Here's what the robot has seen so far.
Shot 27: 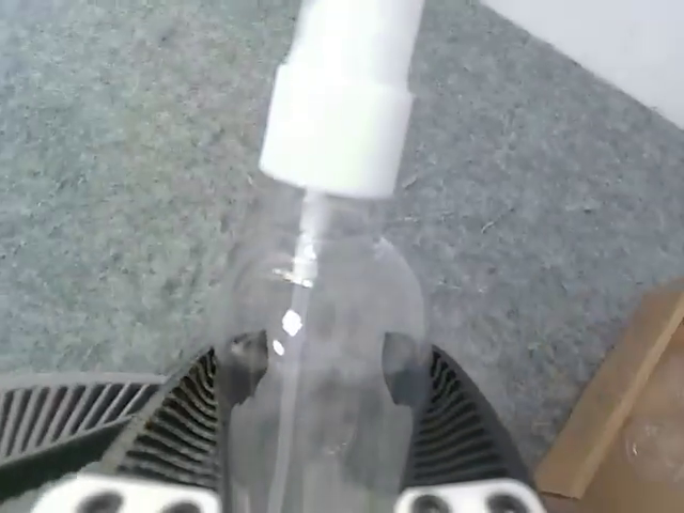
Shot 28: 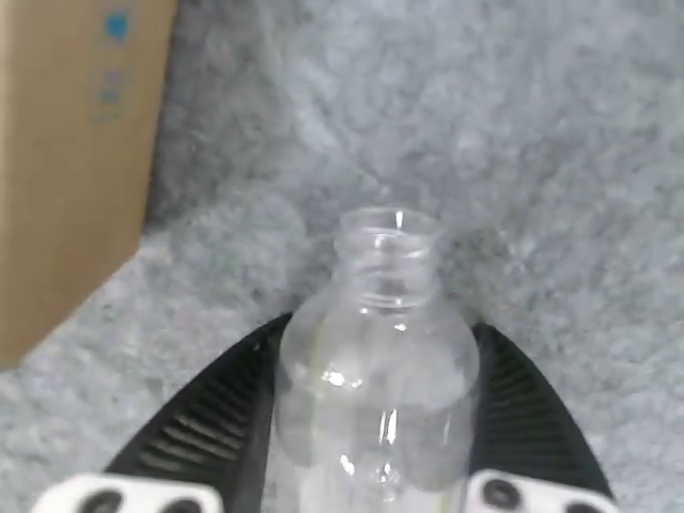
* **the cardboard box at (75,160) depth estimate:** 8.4 cm.
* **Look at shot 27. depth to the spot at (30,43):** 39.3 cm.
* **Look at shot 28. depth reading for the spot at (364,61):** 10.8 cm.
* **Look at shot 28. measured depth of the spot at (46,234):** 8.1 cm.
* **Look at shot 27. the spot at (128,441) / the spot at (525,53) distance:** 49.9 cm.
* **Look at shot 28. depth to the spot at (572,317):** 13.1 cm.
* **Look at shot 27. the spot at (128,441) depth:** 8.1 cm.
